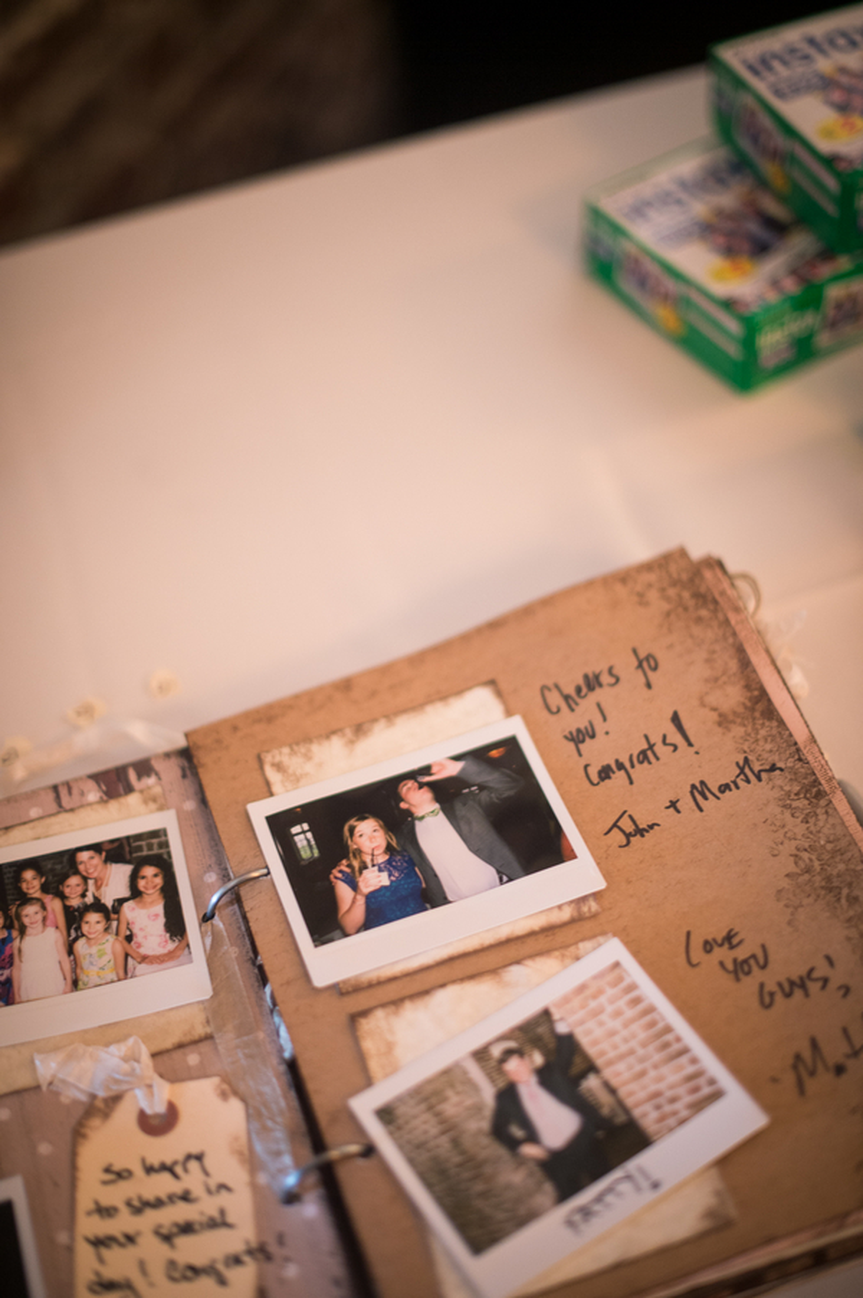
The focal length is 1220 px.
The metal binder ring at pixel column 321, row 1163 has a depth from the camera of 38.1 cm.
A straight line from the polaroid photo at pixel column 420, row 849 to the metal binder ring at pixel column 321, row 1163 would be 10.9 cm long.
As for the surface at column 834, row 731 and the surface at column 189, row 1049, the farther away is the surface at column 834, row 731.
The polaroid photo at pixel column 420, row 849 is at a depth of 43.5 cm.
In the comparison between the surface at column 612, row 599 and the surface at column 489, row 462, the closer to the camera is the surface at column 612, row 599.
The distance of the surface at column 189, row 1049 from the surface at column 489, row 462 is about 30.1 cm.
